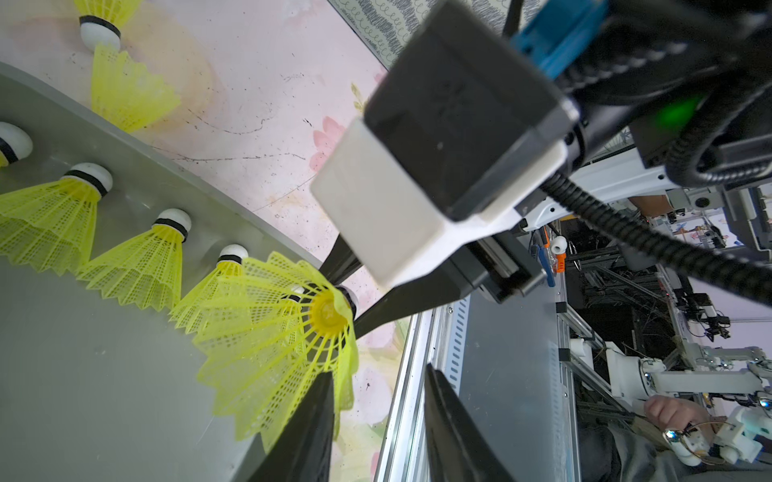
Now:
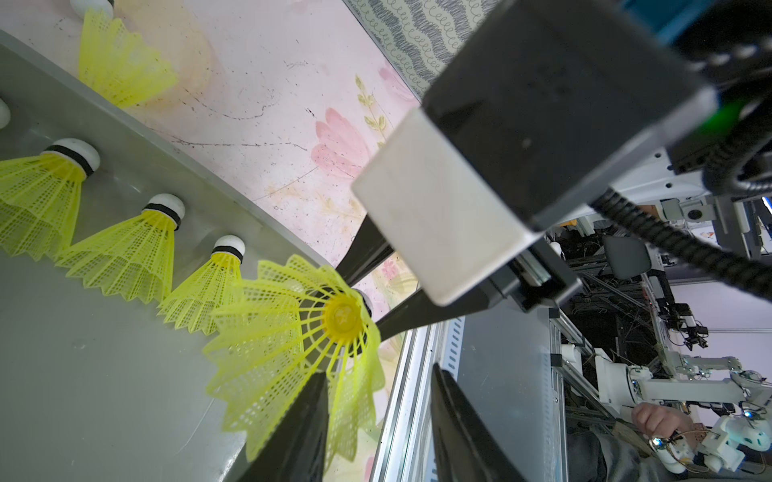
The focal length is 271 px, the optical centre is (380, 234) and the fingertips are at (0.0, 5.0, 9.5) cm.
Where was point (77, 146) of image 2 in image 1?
[92, 169]
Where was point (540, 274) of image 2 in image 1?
[508, 265]
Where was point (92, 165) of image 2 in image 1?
[106, 186]
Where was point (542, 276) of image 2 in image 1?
[510, 267]
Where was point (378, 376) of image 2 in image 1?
[356, 365]
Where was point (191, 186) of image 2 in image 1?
[195, 201]
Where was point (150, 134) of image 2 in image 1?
[155, 154]
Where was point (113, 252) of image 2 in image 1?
[127, 265]
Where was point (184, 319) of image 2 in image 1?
[194, 324]
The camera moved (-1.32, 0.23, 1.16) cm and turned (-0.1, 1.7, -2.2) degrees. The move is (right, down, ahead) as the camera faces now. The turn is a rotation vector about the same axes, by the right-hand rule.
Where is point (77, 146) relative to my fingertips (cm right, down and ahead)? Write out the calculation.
Match in image 1: (92, 169)
Lens distortion: small
Without the rotation = (92, 169) rotated by (0.1, -1.7, 2.2) degrees = (77, 155)
Shift in y = 155 − 146 = 9 px, too small to triangulate
Estimated depth ≈ 19.3 cm
Right of the camera ≈ -21.6 cm
Down from the camera ≈ -5.9 cm
Offset = (right, down, depth) − fingertips = (-21.6, -5.9, 19.3) − (0.0, 5.0, 9.5) = (-21.6, -10.9, 9.8) cm
Between the fingers? no
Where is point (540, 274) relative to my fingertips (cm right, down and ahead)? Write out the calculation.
Match in image 1: (508, 265)
Lens distortion: small
Without the rotation = (508, 265) rotated by (0.1, -1.7, 2.2) degrees = (497, 269)
Shift in x = 497 − 540 = -43 px
Pixels from centre = 497 − 380 = 117 px
Depth = (focal length × move right − pixels from centre × move ahead) ÷ shift = (271 × (-1.32) − 117 × 1.16) ÷ (-43) = (-357.72 − 135.72) ÷ (-43) = -493.44 ÷ (-43) = 11.5 cm
Right of the camera = (x − centre x) × depth ÷ focal length = (540 − 380) × 11.5 ÷ 271 = 6.8 cm
Down from the camera = (y − centre y) × depth ÷ focal length = (274 − 234) × 11.5 ÷ 271 = 1.7 cm
Offset = (right, down, depth) − fingertips = (6.8, 1.7, 11.5) − (0.0, 5.0, 9.5) = (6.8, -3.3, 2.0) cm
Between the fingers? no
